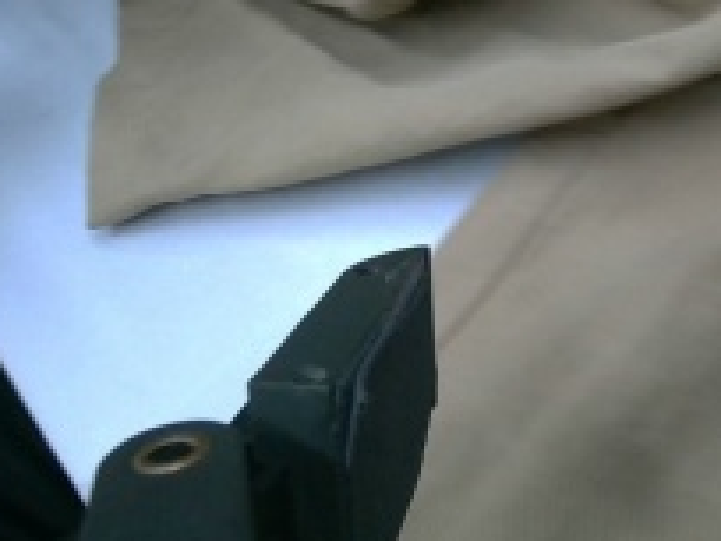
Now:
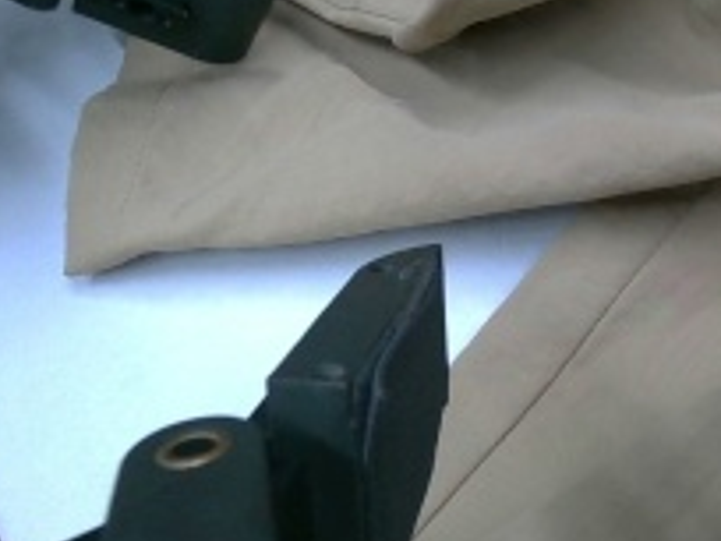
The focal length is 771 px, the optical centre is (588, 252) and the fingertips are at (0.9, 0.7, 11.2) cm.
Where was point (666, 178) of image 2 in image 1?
[578, 109]
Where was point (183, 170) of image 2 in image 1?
[183, 133]
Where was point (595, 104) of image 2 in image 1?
[523, 58]
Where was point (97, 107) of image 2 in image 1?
[107, 86]
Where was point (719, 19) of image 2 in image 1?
out of view
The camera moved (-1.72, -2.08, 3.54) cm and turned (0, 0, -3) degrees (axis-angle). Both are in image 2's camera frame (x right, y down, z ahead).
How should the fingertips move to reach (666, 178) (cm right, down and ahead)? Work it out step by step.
Same point in image 1: (578, 109)
Lens distortion: small
Without the rotation = (578, 109) rotated by (0, 0, 3) degrees = (585, 109)
Parallax in x = 585 − 666 = -81 px
Pixels from centre = 585 − 588 = -3 px
Depth = (focal length × move right − pixels from centre × move ahead) ÷ parallax = (771 × (-1.72) − (-3) × 3.54) ÷ (-81) = (-1326.12 − (-10.62)) ÷ (-81) = -1315.5 ÷ (-81) = 16.2 cm
Right of the camera = (x − centre x) × depth ÷ focal length = (666 − 588) × 16.2 ÷ 771 = 1.6 cm
Down from the camera = (y − centre y) × depth ÷ focal length = (178 − 252) × 16.2 ÷ 771 = -1.6 cm
Offset = (right, down, depth) − fingertips = (1.6, -1.6, 16.2) − (0.9, 0.7, 11.2) = (0.7, -2.3, 5.0) cm
Would the fingertips close on that exact spot? no
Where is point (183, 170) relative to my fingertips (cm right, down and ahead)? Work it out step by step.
Same point in image 1: (183, 133)
Lens distortion: small
Without the rotation = (183, 133) rotated by (0, 0, 3) degrees = (190, 112)
Parallax in y = 112 − 170 = -58 px
Pixels from centre = 112 − 252 = -140 px
Depth = (focal length × move down − pixels from centre × move ahead) ÷ parallax = (771 × (-2.08) − (-140) × 3.54) ÷ (-58) = (-1603.68 − (-495.6)) ÷ (-58) = -1108.08 ÷ (-58) = 19.1 cm
Right of the camera = (x − centre x) × depth ÷ focal length = (183 − 588) × 19.1 ÷ 771 = -10.0 cm
Down from the camera = (y − centre y) × depth ÷ focal length = (170 − 252) × 19.1 ÷ 771 = -2.0 cm
Offset = (right, down, depth) − fingertips = (-10.0, -2.0, 19.1) − (0.9, 0.7, 11.2) = (-10.9, -2.7, 7.9) cm
Would the fingertips close on that exact spot? no
